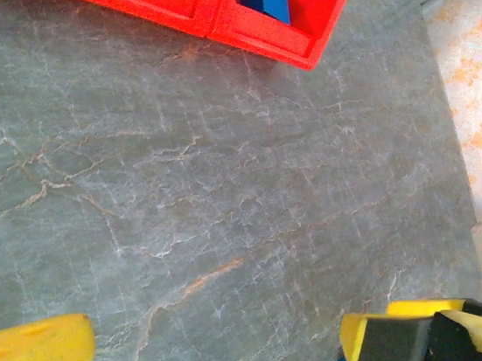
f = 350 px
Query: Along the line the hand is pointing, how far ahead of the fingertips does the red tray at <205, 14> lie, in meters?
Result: ~0.202 m
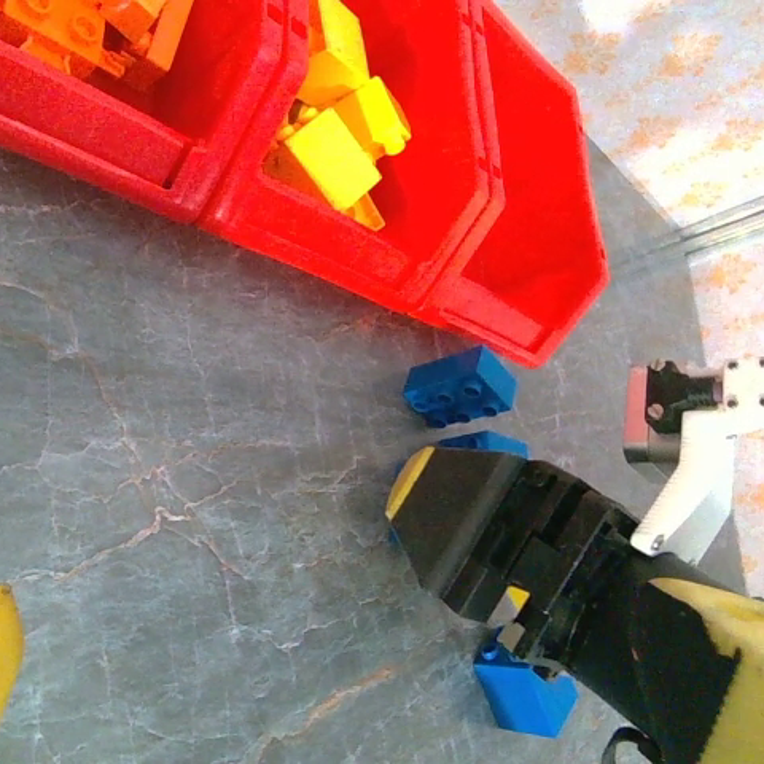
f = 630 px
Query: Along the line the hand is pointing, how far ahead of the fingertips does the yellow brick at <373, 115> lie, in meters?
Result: ~0.244 m
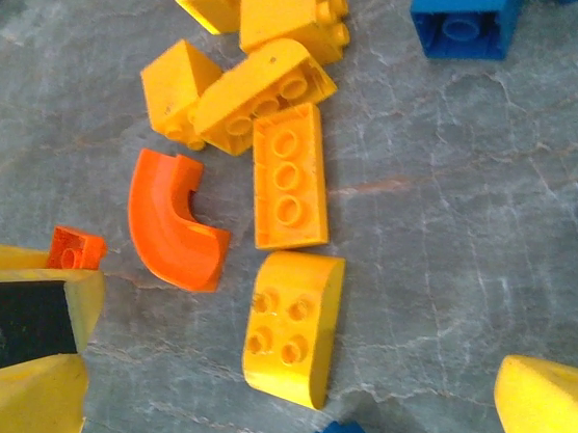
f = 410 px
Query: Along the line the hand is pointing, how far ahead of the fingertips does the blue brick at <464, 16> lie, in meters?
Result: ~0.095 m
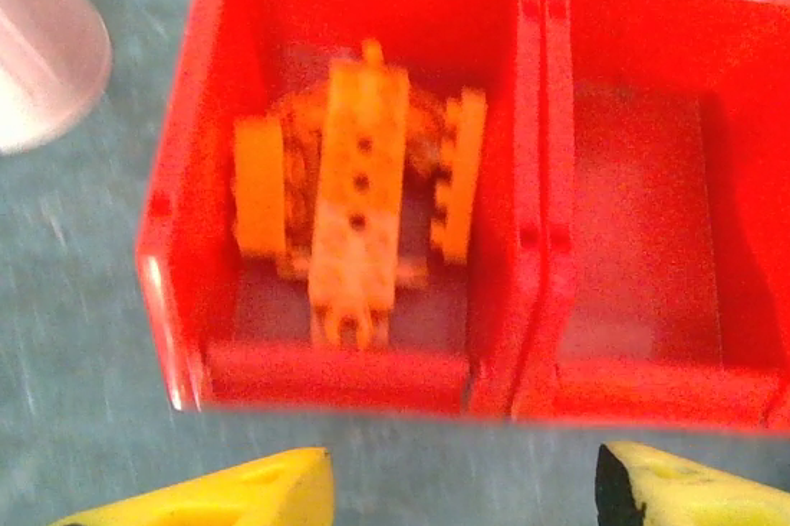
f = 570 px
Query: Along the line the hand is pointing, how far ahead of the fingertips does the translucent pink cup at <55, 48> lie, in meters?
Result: ~0.164 m
